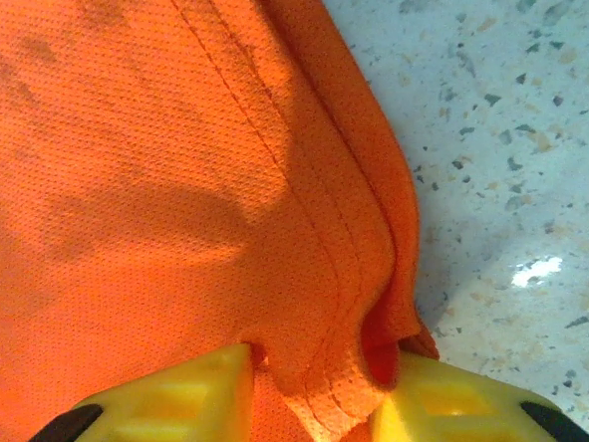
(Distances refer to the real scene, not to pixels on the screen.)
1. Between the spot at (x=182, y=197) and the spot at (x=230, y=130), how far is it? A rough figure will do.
2 centimeters
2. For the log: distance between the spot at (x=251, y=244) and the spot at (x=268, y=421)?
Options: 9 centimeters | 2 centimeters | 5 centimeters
5 centimeters
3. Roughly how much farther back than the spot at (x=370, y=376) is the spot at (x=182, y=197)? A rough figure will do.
2 centimeters
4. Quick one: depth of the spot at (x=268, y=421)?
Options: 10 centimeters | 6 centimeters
10 centimeters
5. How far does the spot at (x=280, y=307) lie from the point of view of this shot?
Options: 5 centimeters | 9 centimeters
9 centimeters
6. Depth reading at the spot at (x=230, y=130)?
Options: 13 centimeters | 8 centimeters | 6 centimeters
8 centimeters
